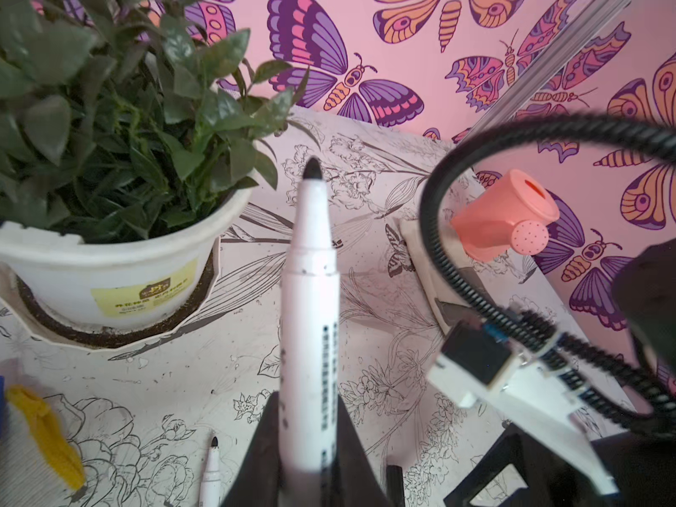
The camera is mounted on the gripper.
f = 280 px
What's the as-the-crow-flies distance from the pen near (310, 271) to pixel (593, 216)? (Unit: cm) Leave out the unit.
72.2
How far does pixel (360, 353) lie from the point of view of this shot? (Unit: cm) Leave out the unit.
31.7
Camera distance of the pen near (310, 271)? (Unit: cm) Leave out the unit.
5.5
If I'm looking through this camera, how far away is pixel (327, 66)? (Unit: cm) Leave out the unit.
48.3
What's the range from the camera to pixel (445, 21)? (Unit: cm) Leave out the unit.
49.9
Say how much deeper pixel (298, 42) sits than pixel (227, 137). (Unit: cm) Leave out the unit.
30.8
